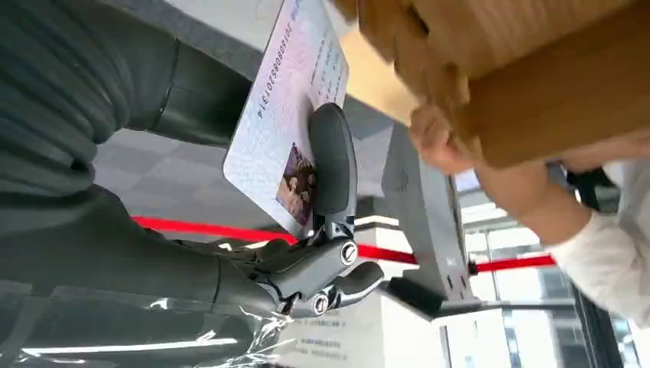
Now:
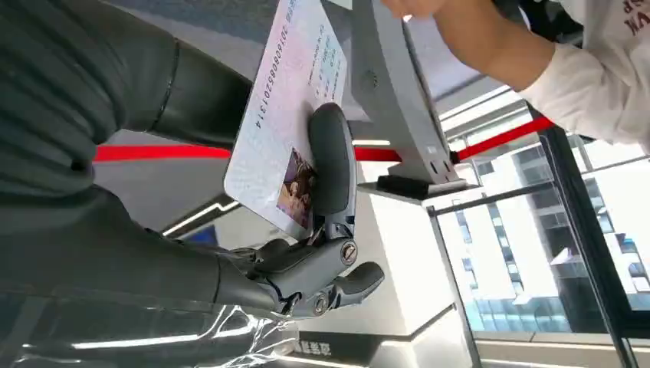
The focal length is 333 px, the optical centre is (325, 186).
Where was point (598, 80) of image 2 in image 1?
[629, 262]
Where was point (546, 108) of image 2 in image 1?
[571, 270]
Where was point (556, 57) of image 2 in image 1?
[591, 226]
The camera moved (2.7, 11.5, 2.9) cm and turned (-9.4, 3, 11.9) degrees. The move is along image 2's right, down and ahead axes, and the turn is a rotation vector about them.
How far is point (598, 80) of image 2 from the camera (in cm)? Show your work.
Match in image 1: (629, 262)
Lens distortion: small
Without the rotation = (629, 262) rotated by (9.4, -3, -11.9) degrees = (599, 146)
Disparity in y = 146 - 80 = 66 px
Pixels from centre = 146 - 186 = -40 px
Depth = (focal length * move down - pixels from centre * move ahead) / disparity = (333 * 11.5 - (-40) * 2.9) / 66 = (3829.5 - (-116)) / 66 = 3945.5 / 66 = 59.8 cm
